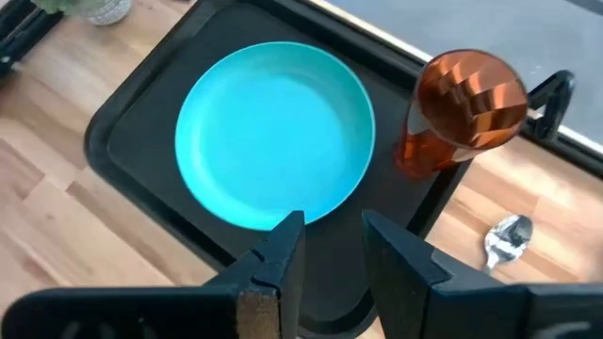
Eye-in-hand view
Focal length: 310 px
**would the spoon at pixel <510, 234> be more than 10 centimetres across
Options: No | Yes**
No

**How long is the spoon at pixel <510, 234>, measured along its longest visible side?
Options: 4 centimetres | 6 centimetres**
6 centimetres

